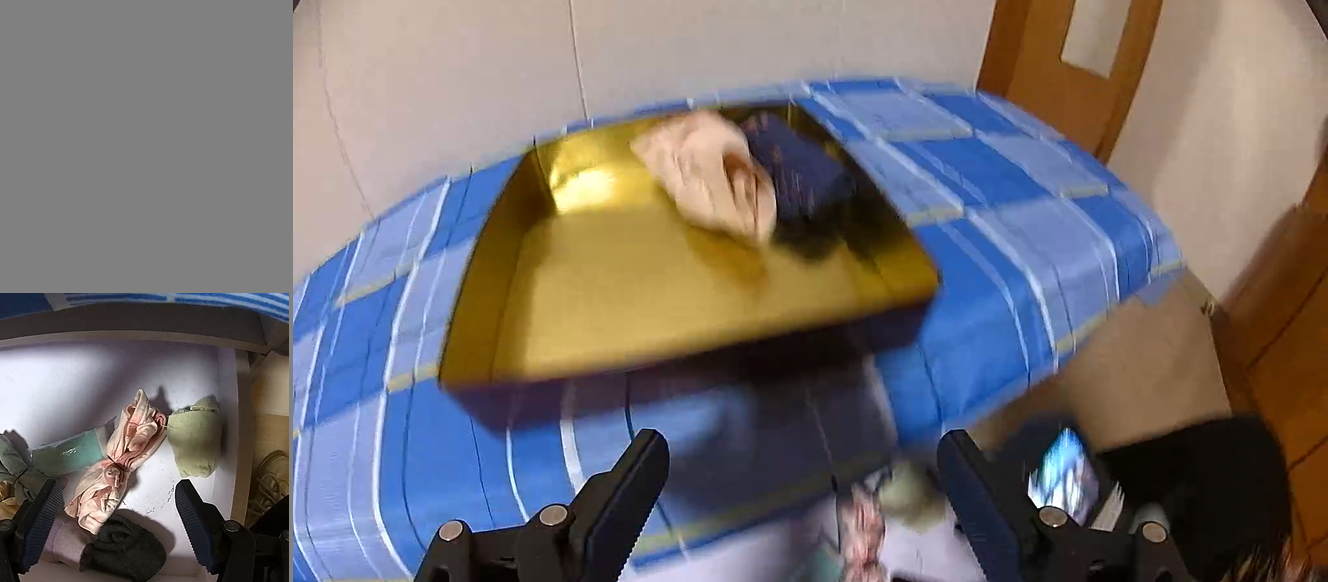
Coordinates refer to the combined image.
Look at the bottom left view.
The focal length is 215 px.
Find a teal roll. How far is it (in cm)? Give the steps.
Position in the image: (70, 454)
Endpoints: (66, 439), (77, 471)
Apparent size = √((77 − 66)² + (471 − 439)²) = 34 px
Actual size ≈ 4.0 cm
Depth = focal length × actual size ÷ apparent size = 215 × 4.0 ÷ 34 = 25.3 cm
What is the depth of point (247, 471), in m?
0.166
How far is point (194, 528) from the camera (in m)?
0.083
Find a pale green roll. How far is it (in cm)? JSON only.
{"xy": [196, 443], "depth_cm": 20.7}
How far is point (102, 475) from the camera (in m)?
0.213
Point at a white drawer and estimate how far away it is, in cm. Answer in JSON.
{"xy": [56, 390], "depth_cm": 28.5}
